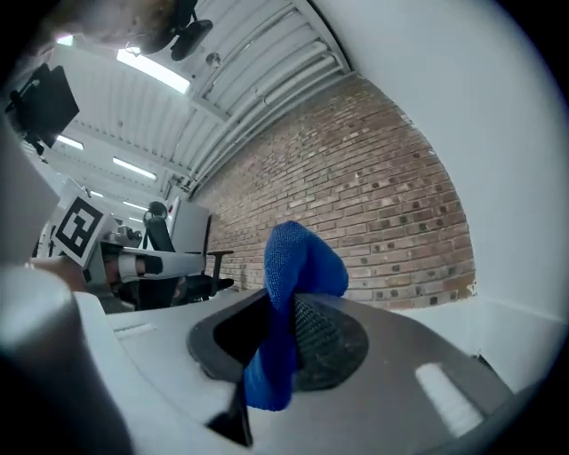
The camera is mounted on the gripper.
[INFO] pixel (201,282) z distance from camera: 88 cm
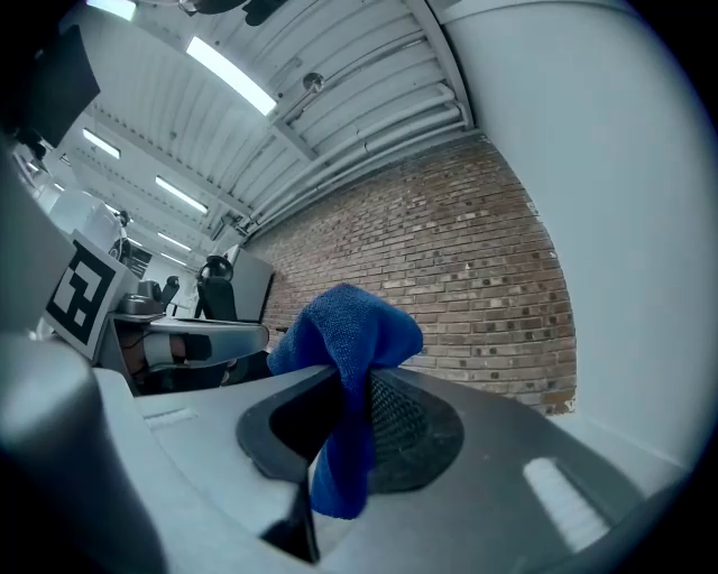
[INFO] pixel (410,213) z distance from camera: 117 cm
